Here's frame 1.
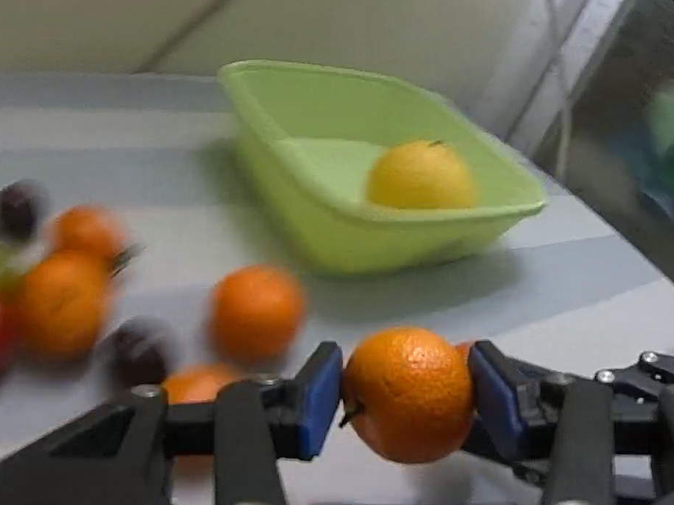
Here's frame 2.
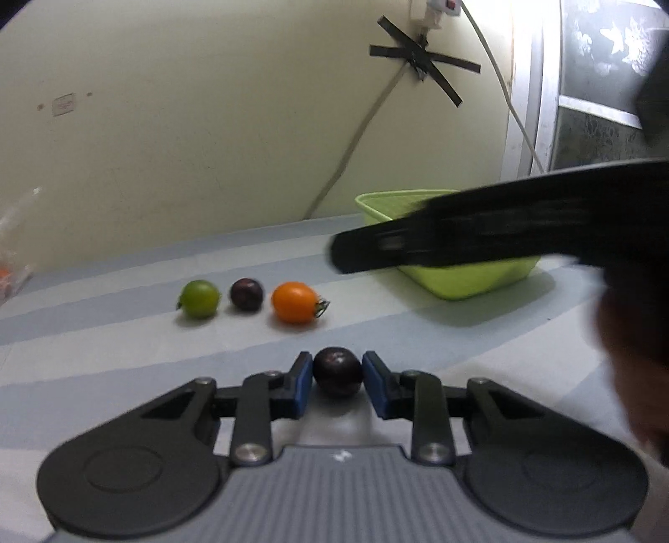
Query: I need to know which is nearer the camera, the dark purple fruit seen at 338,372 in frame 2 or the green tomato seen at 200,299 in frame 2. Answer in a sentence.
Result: Of the dark purple fruit seen at 338,372 in frame 2 and the green tomato seen at 200,299 in frame 2, nearest the camera position is the dark purple fruit.
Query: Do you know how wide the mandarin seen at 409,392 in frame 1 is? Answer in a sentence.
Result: For the mandarin seen at 409,392 in frame 1, the width is 31 mm.
